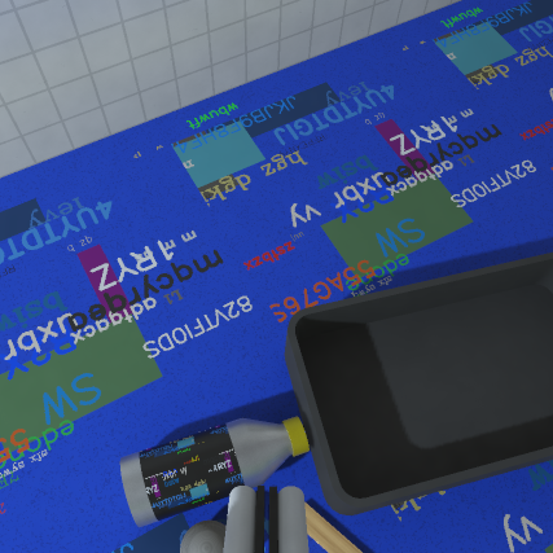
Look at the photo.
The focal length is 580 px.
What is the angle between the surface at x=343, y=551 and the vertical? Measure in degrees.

90

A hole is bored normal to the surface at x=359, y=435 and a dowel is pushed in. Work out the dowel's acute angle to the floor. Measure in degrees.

90

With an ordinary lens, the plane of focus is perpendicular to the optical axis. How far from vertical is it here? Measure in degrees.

62

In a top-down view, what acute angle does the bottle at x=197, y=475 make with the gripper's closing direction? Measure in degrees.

19

